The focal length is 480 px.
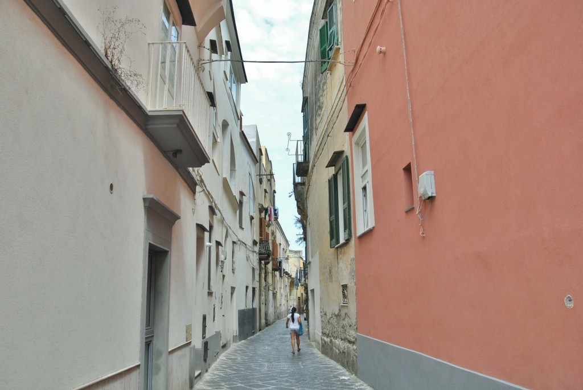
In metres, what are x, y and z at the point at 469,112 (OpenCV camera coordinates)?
(1.63, -0.76, 4.37)

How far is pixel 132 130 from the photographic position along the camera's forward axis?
529cm

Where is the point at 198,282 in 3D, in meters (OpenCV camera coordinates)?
(-1.91, 1.79, 9.77)

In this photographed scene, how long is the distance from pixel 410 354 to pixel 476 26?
13.0ft

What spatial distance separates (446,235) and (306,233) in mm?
15841

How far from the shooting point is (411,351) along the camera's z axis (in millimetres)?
6023

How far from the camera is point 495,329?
13.0 ft

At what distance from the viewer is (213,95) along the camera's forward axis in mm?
11383

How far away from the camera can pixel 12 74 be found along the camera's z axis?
2.84 m

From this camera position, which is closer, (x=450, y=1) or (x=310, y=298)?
(x=450, y=1)

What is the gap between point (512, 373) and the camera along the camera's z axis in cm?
367

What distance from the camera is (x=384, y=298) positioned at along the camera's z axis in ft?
24.1

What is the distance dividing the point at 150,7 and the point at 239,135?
13046 mm

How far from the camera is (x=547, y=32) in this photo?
3.15 metres

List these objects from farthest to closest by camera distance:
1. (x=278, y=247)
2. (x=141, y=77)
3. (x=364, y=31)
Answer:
(x=278, y=247) → (x=364, y=31) → (x=141, y=77)

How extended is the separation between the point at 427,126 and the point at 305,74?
542 inches

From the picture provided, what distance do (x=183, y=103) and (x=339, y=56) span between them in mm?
5566

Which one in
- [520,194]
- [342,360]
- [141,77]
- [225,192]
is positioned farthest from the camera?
[225,192]

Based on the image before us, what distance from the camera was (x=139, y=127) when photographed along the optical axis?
18.2 feet

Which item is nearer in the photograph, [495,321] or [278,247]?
[495,321]

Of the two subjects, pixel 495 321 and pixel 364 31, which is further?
pixel 364 31

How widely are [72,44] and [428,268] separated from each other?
4.23 m

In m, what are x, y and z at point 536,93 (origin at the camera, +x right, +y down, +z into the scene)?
(1.69, -0.70, 3.30)
